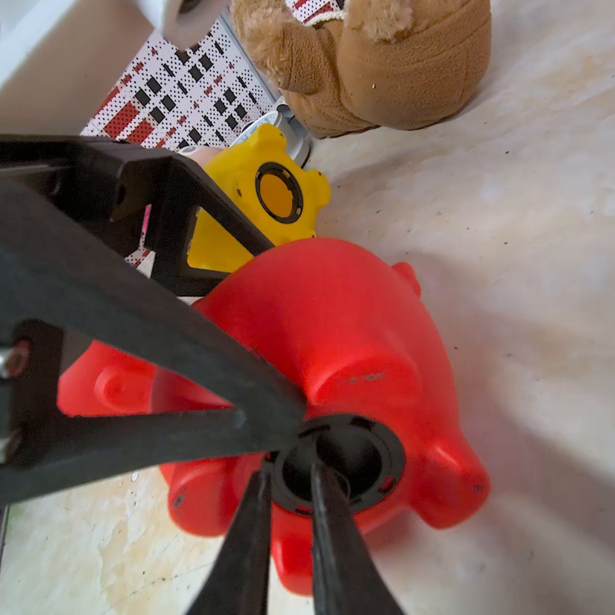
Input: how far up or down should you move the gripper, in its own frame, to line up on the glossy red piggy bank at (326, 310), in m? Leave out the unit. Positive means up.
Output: 0.043
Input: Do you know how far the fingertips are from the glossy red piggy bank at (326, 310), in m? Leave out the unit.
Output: 0.050
